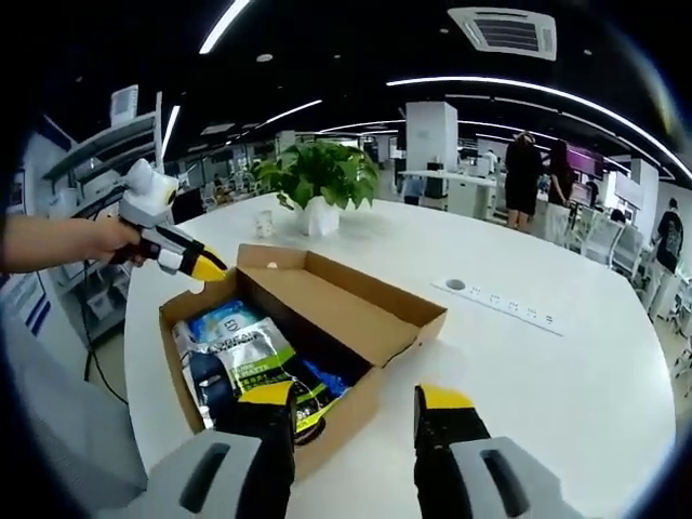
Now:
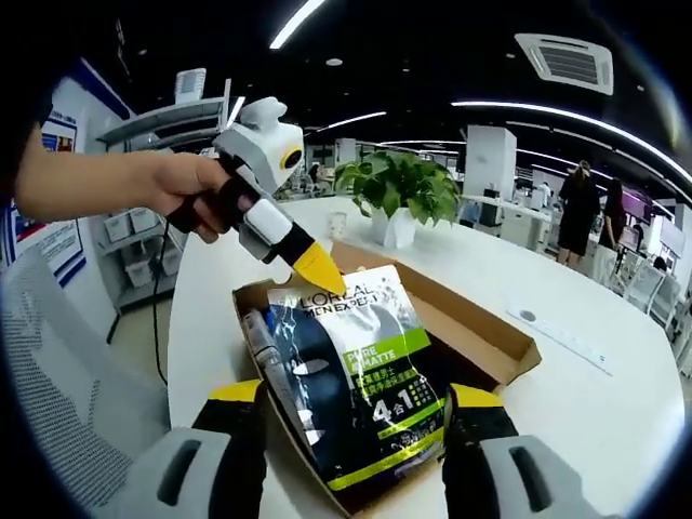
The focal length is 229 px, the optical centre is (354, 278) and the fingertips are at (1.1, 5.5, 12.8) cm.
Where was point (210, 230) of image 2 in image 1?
[135, 261]
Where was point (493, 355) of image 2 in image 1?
[397, 329]
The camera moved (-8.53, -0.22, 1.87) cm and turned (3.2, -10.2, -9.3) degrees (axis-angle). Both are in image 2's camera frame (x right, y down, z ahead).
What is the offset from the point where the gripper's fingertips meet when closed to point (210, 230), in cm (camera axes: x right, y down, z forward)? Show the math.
Same point in image 1: (135, 261)
Lens distortion: too large to triangulate
Estimated depth: about 18.5 cm
Right of the camera: about -13.8 cm
Down from the camera: about -4.6 cm
Offset = (right, down, depth) - fingertips = (-13.8, -4.6, 18.5) - (1.1, 5.5, 12.8) = (-14.9, -10.1, 5.7) cm
Would the fingertips close on that exact spot? no
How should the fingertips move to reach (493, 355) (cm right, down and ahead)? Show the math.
Same point in image 1: (397, 329)
Lens distortion: too large to triangulate
Estimated depth: about 25.1 cm
Right of the camera: about 18.4 cm
Down from the camera: about 10.2 cm
Offset = (right, down, depth) - fingertips = (18.4, 10.2, 25.1) - (1.1, 5.5, 12.8) = (17.3, 4.7, 12.3) cm
Would the fingertips close on that exact spot? no
